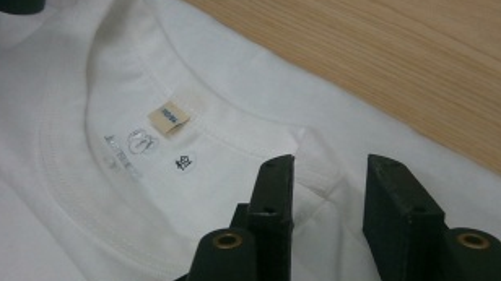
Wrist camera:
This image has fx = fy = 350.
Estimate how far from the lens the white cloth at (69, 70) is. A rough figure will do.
It's 17 cm away.
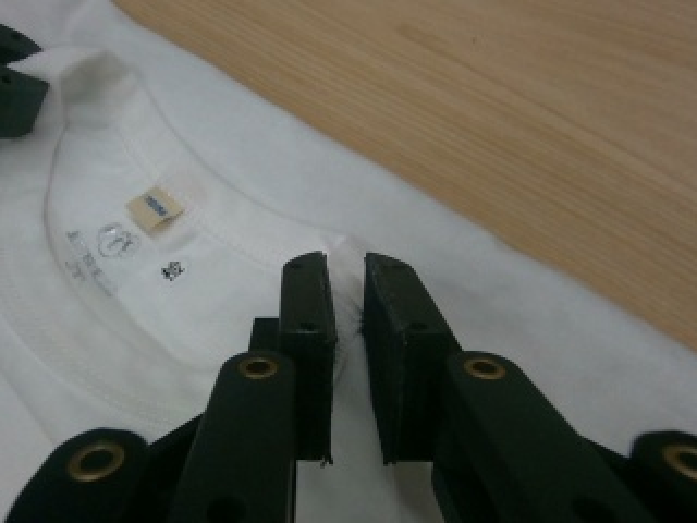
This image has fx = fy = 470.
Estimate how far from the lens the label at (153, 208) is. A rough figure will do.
It's 14 cm away.
